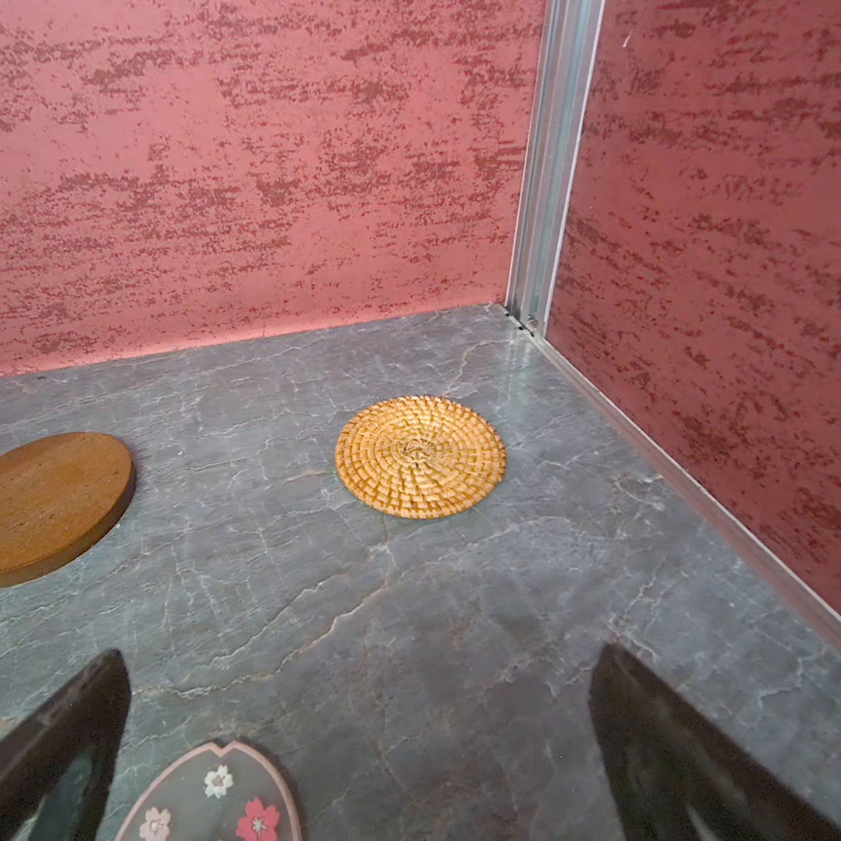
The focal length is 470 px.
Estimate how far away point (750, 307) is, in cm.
28.6
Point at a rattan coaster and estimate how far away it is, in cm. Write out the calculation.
Position in the image: (419, 448)
Edge pixels: (336, 457), (505, 457)
Span in the image = 505 - 336 = 169 px
Actual span: about 10.6 cm
Depth = focal length * actual span / span in the image = 470 * 10.6 / 169 = 29.5 cm
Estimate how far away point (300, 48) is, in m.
0.360
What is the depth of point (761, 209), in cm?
27.1
